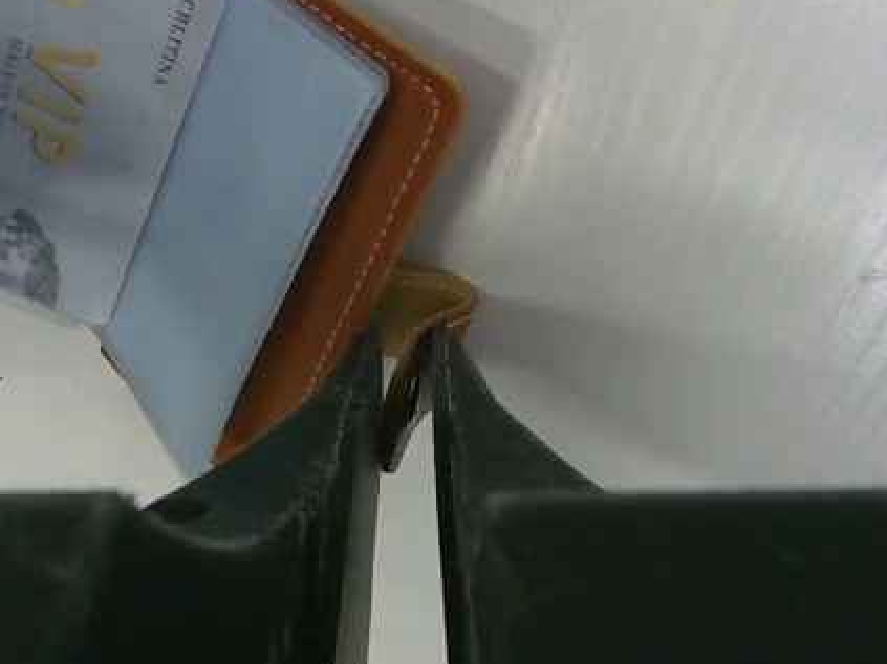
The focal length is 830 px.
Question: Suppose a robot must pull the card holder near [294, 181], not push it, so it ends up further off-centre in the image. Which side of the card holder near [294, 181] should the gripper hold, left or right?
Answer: left

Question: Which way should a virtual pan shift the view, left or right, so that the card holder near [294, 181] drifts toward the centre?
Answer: left

